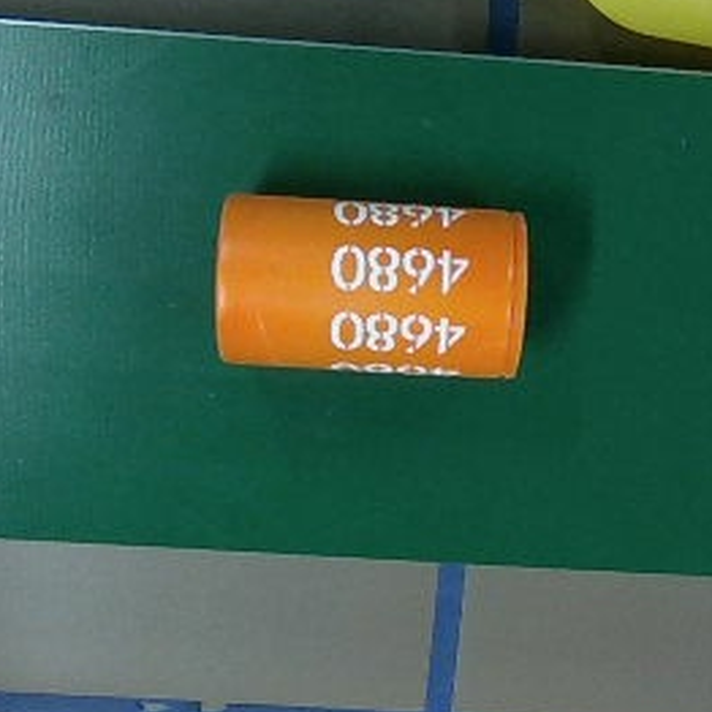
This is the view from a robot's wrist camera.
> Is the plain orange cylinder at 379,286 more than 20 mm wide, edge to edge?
yep
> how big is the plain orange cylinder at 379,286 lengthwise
78 mm
